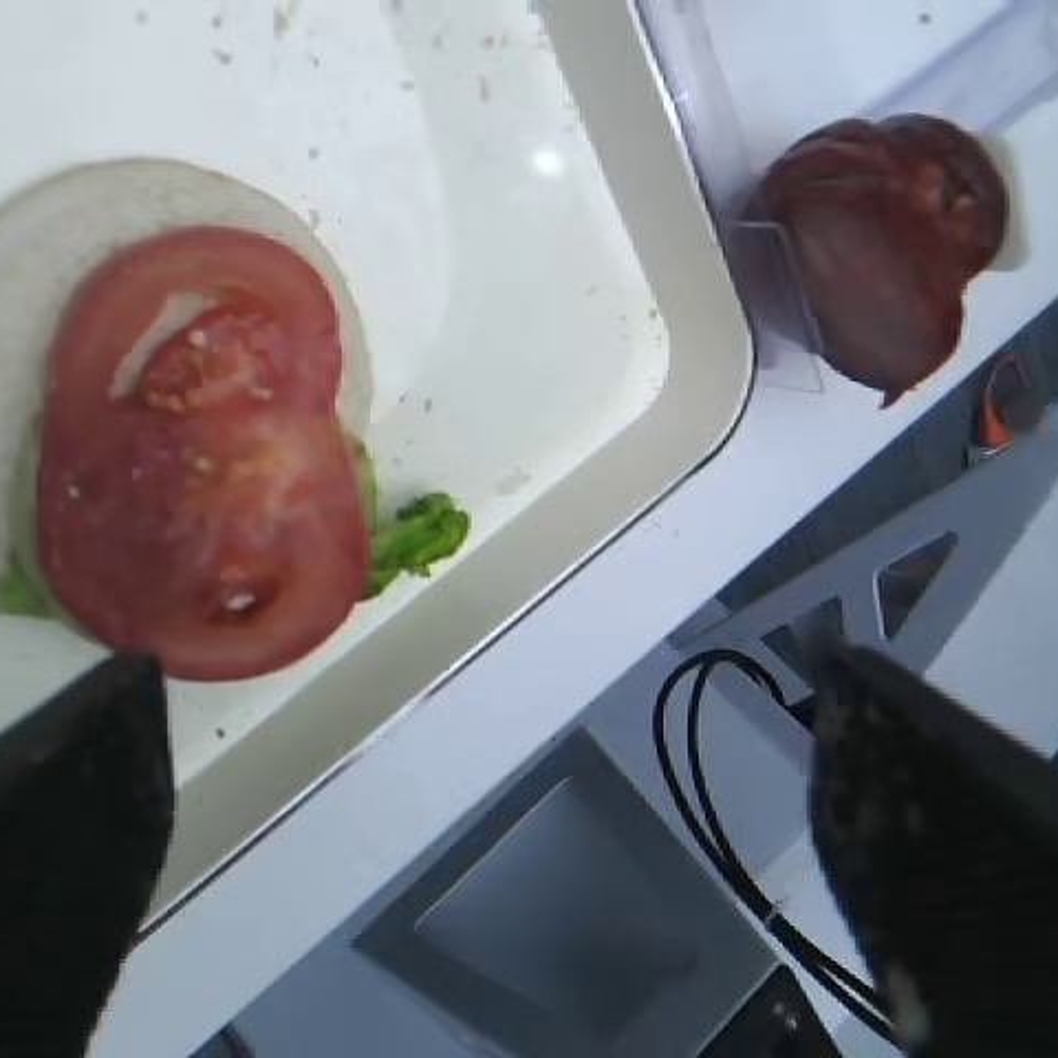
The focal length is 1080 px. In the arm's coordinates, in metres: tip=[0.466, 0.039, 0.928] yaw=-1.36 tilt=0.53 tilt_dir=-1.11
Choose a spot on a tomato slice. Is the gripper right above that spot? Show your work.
Tomato slice: pixel (197, 450)
Spot straight below the gripper: (207, 498)
Gap right in the image ≈ -0.001 m
Gap up in the image ≈ 0.009 m
Image right, in the arm's axes = (cos(yaw), sin(yaw)) = (cos(-1.36), sin(-1.36)) = (0.209, -0.978)
Image up, in the arm's axes = (-sin(yaw), cos(yaw)) = (0.978, 0.209)
Move = gap right · image right + gap up · image up = -0.001 · (0.209, -0.978) + 0.009 · (0.978, 0.209) = (0.009, 0.003) m
Target = tip + move = (0.466, 0.039) + (0.009, 0.003) = (0.475, 0.042) m
Distance to move = √(0.009² + 0.003²) = 0.009 m
Lined up (within 0.02 m)? 0.009 < 0.02, so yes
